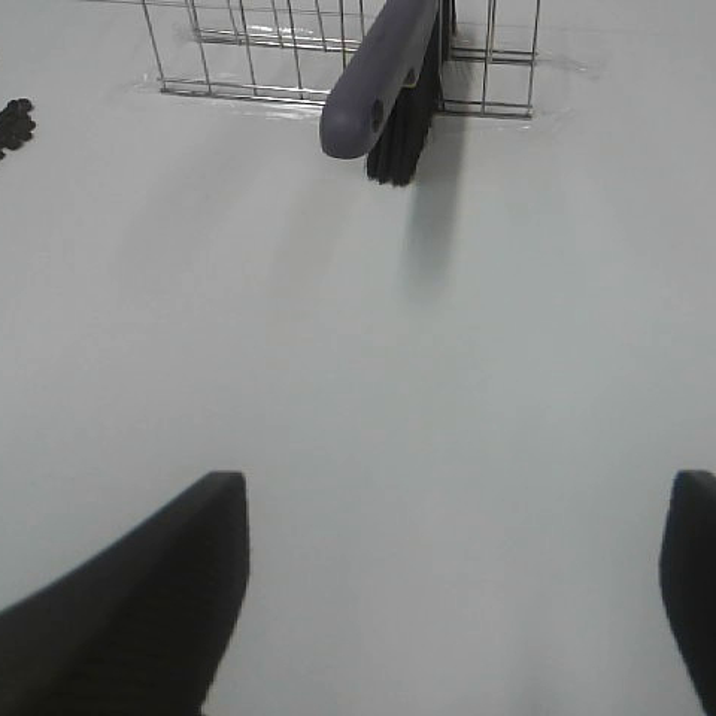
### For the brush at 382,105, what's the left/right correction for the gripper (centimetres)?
Left 3.2 centimetres.

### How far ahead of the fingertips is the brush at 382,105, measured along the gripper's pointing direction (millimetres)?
About 302 millimetres.

